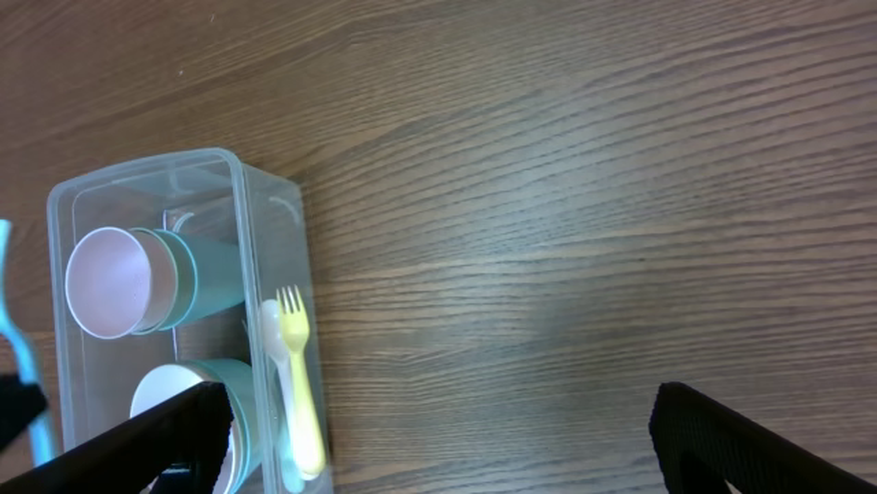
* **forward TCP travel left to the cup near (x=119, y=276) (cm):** 18.8
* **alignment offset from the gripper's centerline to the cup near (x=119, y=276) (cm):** left by 21.3, then down by 7.1
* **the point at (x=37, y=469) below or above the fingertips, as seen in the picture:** below
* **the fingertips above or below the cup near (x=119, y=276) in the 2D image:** below
